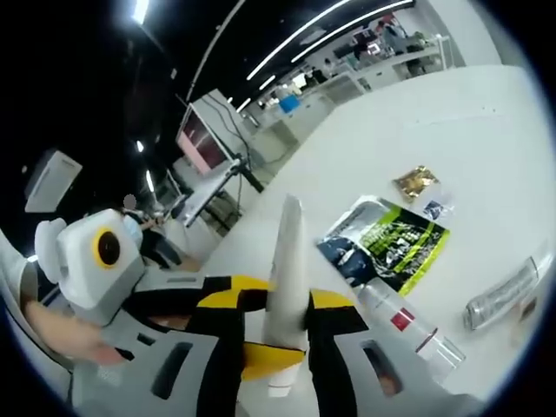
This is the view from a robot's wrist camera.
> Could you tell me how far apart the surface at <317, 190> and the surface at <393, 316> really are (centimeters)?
31.2 cm
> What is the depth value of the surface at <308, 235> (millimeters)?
300 mm
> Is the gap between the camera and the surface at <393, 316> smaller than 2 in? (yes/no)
No
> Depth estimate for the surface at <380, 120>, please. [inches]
17.2 in
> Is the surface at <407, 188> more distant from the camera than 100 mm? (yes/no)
Yes
